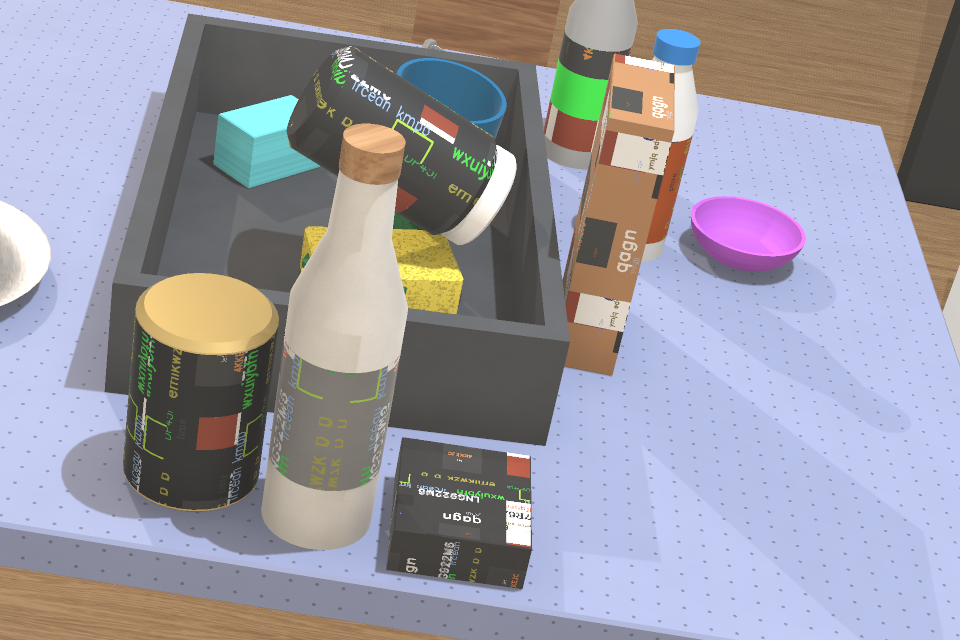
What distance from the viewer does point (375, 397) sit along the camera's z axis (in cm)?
91.1

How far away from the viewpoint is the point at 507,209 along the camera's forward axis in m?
1.292

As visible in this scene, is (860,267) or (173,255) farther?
(860,267)

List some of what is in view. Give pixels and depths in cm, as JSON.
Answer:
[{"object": "block", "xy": [258, 143], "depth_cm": 124.7}, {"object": "bottle", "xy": [340, 357], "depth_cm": 88.9}]

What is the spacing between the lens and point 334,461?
3.029 feet

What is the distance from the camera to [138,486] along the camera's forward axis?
3.150 feet

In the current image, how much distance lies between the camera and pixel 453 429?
1061 millimetres

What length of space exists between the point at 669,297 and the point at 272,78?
34.2 centimetres

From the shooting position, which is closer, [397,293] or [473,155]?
[397,293]

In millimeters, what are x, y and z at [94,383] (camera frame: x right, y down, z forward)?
(-224, 37, 1045)

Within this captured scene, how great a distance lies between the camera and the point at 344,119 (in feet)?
3.547

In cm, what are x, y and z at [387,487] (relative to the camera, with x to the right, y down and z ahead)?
(-5.2, 9.4, 101.0)

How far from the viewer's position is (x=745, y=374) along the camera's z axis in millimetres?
1174

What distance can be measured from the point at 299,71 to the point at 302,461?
483 millimetres

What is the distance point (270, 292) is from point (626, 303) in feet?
0.758

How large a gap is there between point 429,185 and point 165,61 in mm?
400

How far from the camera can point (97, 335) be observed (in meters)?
1.086

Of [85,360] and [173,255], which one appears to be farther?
[173,255]
